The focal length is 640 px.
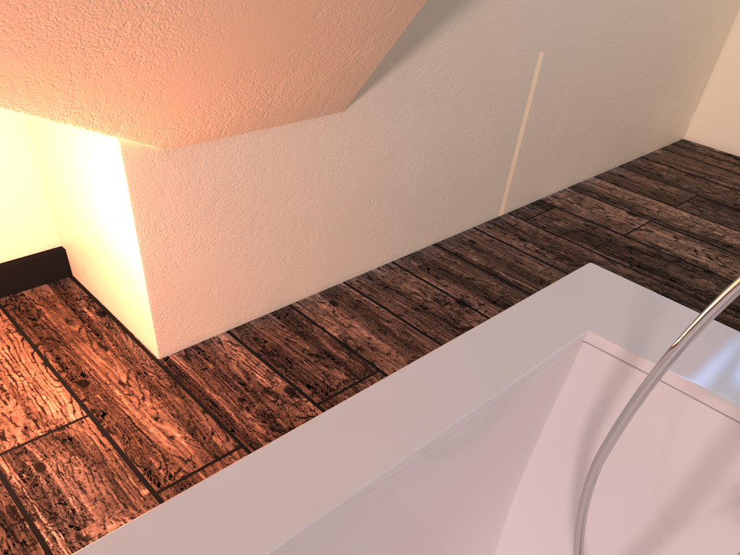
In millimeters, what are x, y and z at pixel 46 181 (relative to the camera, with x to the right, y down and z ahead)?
(-873, -328, 1729)

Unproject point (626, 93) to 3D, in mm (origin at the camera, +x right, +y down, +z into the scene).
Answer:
(1066, -871, 2663)

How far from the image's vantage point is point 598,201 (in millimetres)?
2649

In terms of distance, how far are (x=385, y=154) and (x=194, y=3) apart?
918mm

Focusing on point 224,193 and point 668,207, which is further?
point 668,207

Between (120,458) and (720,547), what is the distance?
3.79ft

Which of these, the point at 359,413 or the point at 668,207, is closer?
the point at 359,413

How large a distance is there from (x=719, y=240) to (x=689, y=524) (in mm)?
2041

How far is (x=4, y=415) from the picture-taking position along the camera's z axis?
1459mm

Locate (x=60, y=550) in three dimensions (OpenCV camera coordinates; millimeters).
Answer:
(-584, 466, 1208)

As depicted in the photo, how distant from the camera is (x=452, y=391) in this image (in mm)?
632

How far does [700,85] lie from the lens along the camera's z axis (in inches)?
125

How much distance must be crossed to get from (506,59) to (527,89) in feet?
0.66

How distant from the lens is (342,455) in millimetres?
556

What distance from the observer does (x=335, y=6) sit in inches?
45.8

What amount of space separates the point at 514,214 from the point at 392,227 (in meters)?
0.69

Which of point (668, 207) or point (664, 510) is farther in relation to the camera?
point (668, 207)

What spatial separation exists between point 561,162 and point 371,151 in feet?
3.70

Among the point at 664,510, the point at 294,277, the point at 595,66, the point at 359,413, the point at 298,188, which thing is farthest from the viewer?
the point at 595,66

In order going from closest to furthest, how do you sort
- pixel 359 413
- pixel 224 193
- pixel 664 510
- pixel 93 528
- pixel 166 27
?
pixel 359 413 → pixel 664 510 → pixel 166 27 → pixel 93 528 → pixel 224 193

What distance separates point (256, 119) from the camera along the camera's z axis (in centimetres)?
142

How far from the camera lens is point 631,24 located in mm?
2399

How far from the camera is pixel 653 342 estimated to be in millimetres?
720
